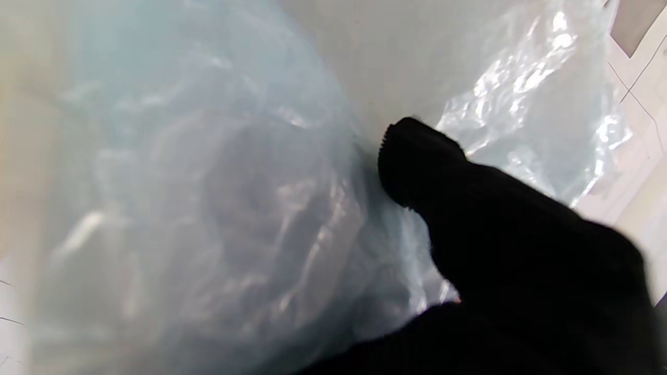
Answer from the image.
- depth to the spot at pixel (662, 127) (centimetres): 61.7
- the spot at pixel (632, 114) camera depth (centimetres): 59.2
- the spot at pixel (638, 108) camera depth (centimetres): 59.3
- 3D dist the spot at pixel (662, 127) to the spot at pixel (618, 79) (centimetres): 17.8
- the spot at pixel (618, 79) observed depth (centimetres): 57.2
